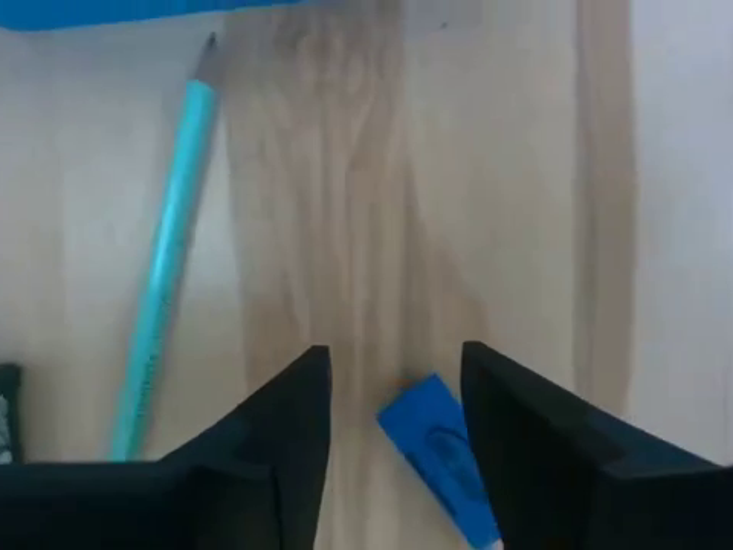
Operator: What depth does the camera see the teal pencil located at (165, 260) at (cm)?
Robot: Roughly 12.5 cm.
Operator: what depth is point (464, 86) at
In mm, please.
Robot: About 130 mm from the camera.
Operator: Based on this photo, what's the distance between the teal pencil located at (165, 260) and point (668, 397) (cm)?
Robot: They're about 14.1 cm apart.
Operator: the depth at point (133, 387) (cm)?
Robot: I'd estimate 12.7 cm.
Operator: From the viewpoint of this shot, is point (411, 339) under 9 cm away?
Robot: No.
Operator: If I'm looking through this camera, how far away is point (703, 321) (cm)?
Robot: Roughly 13.8 cm.
